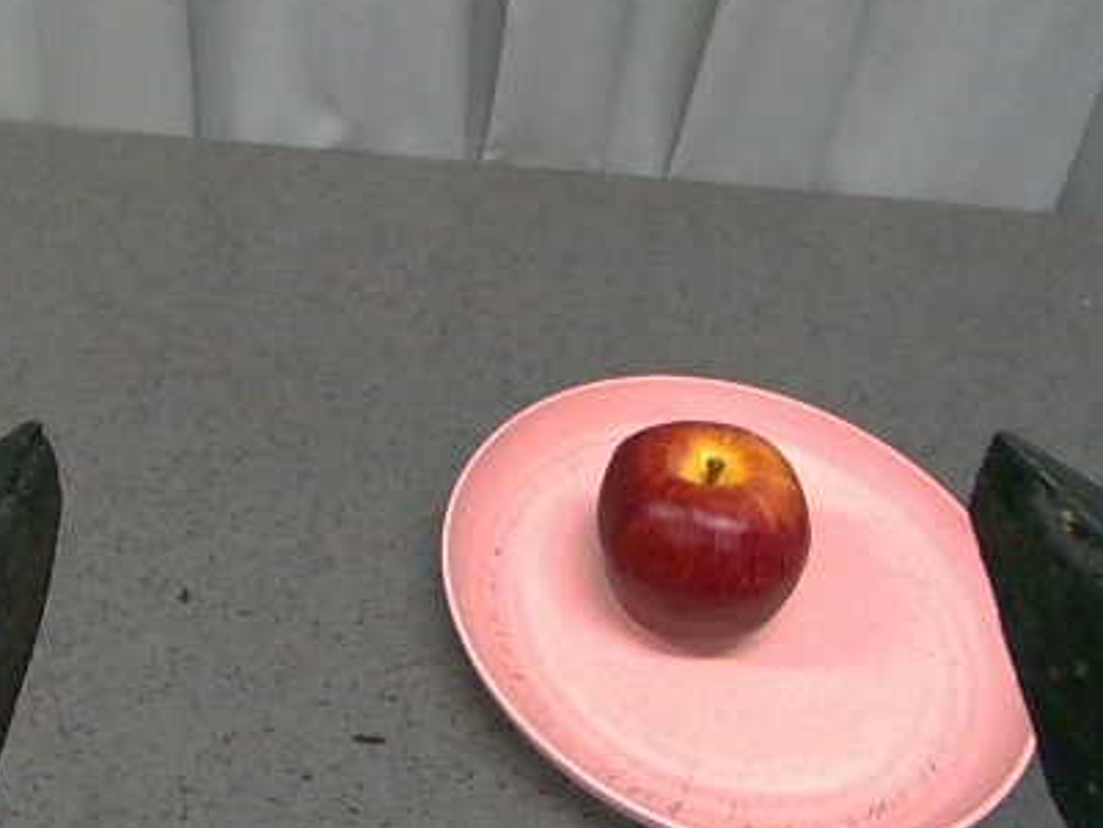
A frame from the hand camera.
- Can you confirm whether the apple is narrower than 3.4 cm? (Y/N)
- N.
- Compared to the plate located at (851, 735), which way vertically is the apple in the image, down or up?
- Up.
